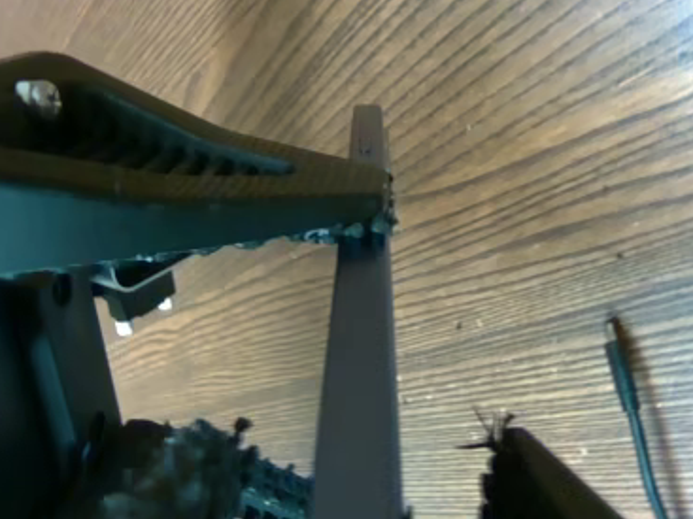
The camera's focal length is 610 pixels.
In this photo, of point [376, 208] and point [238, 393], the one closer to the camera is point [376, 208].
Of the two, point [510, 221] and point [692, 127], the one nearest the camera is point [692, 127].
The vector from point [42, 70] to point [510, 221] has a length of 7.5 inches.
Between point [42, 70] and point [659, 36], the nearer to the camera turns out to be point [42, 70].
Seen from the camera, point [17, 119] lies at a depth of 4.0 inches.
